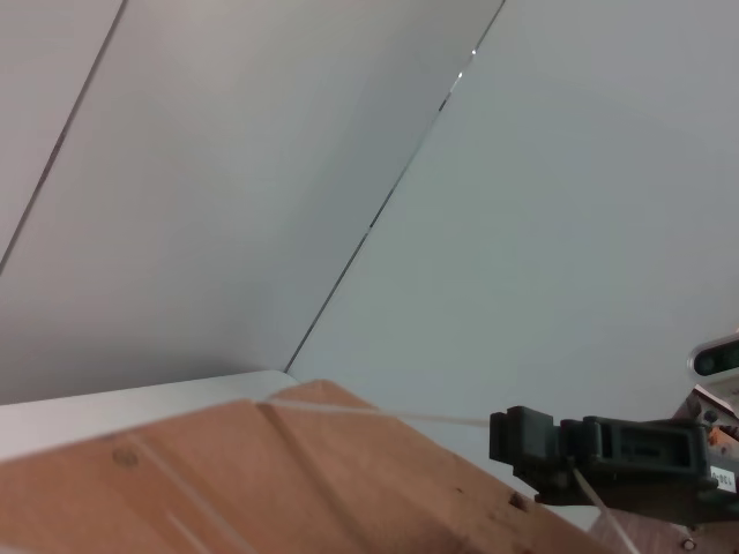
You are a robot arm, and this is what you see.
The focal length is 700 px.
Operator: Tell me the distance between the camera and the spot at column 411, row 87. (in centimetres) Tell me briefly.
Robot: Roughly 76.5 cm.
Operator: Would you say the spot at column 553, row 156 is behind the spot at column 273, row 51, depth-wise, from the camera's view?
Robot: Yes.
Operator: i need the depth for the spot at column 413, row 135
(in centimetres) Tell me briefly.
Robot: It's roughly 80.5 cm from the lens.
